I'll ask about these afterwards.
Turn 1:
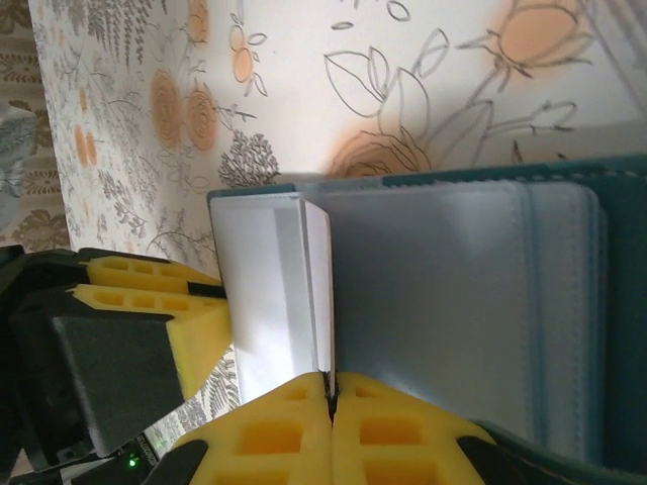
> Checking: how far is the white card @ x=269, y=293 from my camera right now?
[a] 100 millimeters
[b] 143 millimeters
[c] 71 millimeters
b
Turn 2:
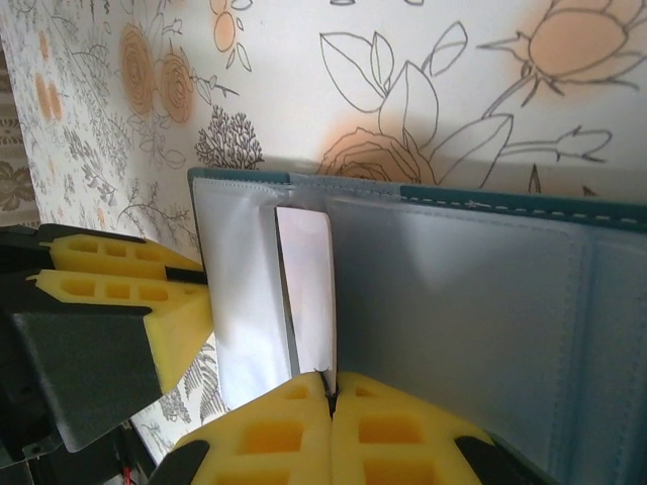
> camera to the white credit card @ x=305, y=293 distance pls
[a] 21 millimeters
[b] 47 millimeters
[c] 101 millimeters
c
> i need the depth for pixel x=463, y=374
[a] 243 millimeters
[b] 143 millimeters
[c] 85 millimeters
c
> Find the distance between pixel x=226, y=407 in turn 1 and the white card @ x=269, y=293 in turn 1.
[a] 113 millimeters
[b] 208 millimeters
a
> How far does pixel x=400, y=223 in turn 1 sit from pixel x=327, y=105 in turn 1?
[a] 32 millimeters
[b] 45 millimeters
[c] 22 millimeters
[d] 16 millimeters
b
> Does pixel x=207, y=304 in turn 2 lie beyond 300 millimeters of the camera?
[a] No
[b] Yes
a
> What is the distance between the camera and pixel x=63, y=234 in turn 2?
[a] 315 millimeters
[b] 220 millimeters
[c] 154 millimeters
c
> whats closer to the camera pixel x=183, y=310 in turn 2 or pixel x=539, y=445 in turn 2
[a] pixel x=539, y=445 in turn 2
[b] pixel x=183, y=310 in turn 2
a
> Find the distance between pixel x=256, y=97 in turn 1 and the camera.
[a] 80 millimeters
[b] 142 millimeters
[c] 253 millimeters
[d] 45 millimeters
b
